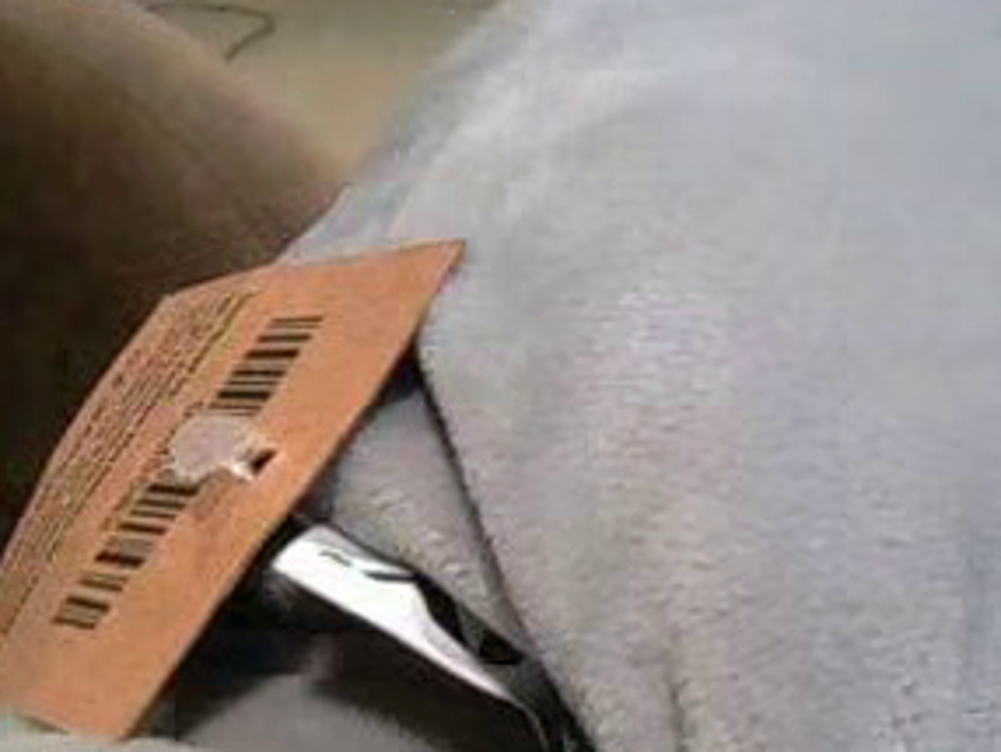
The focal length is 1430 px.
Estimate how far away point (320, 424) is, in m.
0.12
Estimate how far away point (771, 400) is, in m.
0.09
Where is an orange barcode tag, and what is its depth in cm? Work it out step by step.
Location: (201, 484)
Opposite edges: (7, 707), (333, 261)
Apparent size = sqrt((333 - 7)**2 + (707 - 261)**2) = 552 px
True size ~ 4.8 cm
Distance from the camera = focal length * true size / apparent size = 1430 * 4.8 / 552 = 12.4 cm
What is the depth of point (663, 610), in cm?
7.6
